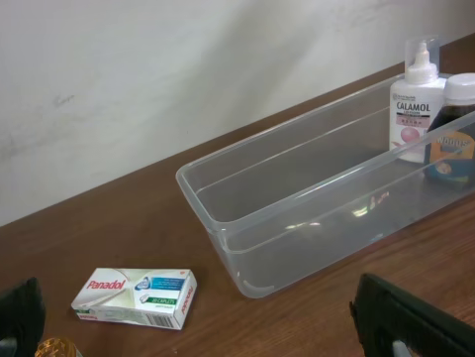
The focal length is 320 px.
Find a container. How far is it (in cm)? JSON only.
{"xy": [298, 194], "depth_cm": 25.8}
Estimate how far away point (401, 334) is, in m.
0.074
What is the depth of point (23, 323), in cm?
8.4
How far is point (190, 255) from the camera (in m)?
0.375
